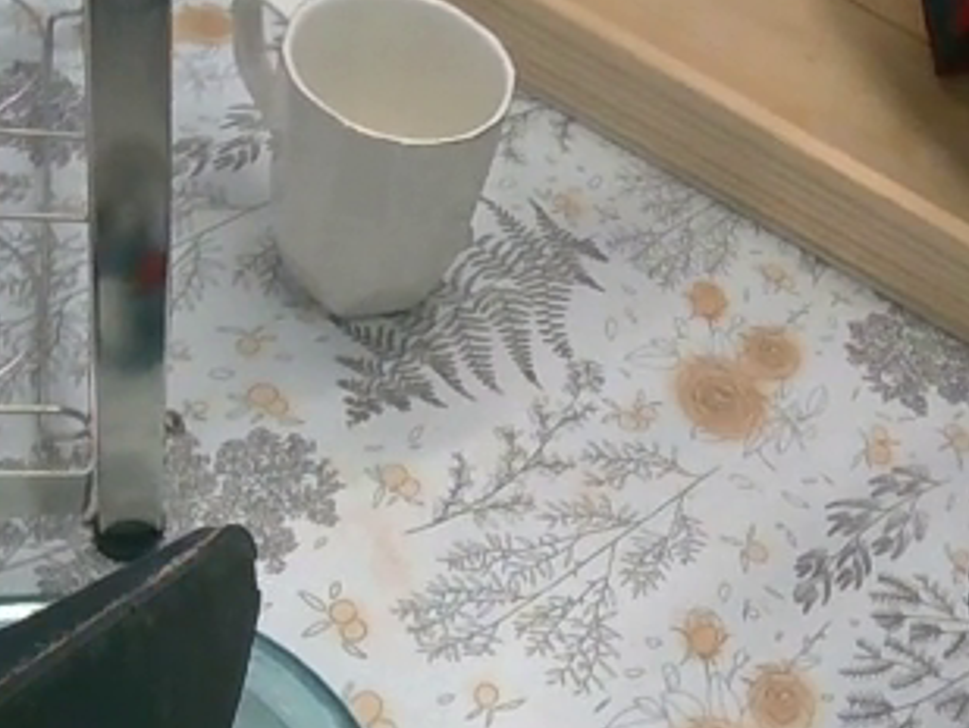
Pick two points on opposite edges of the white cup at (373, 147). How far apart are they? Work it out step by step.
Physical size ≈ 8.0 cm
Opposite edges: (274, 147), (497, 147)
Size in the image = 497 − 274 = 223 px
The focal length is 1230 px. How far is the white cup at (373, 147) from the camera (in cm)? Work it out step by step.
Distance from the camera = focal length × physical size / size in the image = 1230 × 8.0 / 223 = 44.1 cm
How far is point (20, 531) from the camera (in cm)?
41.5
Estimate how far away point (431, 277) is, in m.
0.500
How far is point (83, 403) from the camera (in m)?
0.449
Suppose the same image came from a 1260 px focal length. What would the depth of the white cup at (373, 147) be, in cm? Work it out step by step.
Distance from the camera = focal length × physical size / size in the image = 1260 × 8.0 / 223 = 45.2 cm
